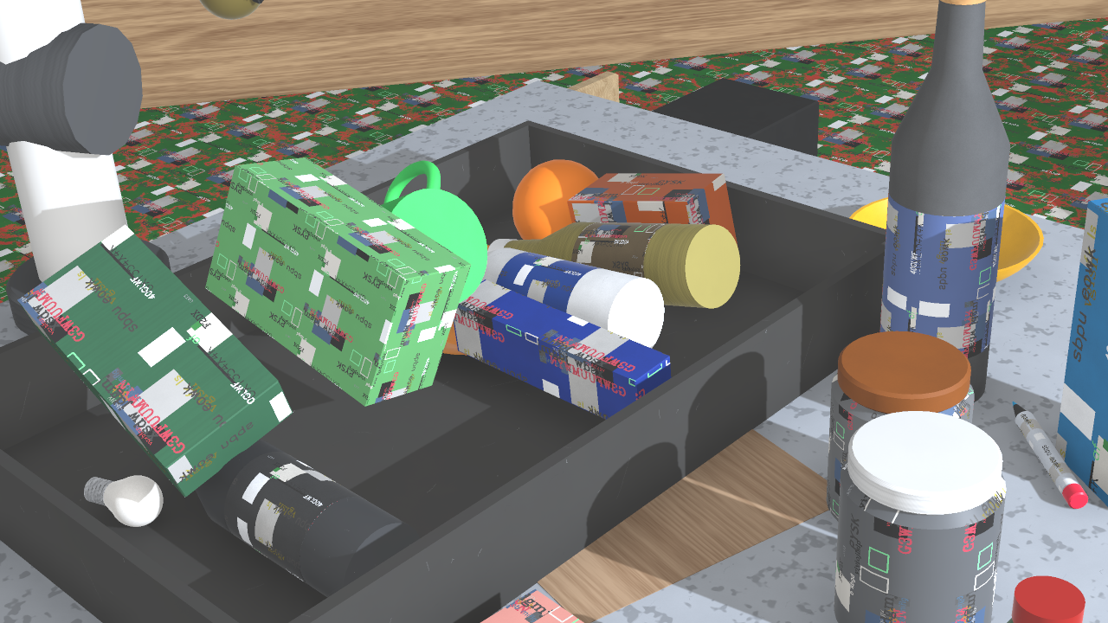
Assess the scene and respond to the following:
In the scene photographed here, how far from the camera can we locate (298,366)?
1.123 metres

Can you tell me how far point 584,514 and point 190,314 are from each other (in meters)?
0.279

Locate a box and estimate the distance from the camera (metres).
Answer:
(157, 358), 0.913 metres

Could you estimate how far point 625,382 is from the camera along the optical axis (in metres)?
0.965

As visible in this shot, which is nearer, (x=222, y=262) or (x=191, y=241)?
(x=222, y=262)

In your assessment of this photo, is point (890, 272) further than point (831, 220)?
No

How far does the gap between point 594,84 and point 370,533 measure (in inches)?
86.36

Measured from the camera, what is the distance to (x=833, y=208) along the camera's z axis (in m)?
1.327

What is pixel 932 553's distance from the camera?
2.504 ft

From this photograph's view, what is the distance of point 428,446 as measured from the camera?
1017 mm

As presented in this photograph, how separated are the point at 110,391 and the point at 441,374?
0.274 meters

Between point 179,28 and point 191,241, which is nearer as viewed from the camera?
point 191,241

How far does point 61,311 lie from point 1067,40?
3892 mm

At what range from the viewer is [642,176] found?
3.940 feet

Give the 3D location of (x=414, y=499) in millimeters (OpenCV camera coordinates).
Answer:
(-92, 123, 964)

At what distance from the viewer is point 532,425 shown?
1.034 metres

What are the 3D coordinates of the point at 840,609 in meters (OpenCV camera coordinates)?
(0.161, 0.167, 0.824)

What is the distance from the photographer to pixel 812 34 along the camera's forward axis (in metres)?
4.355
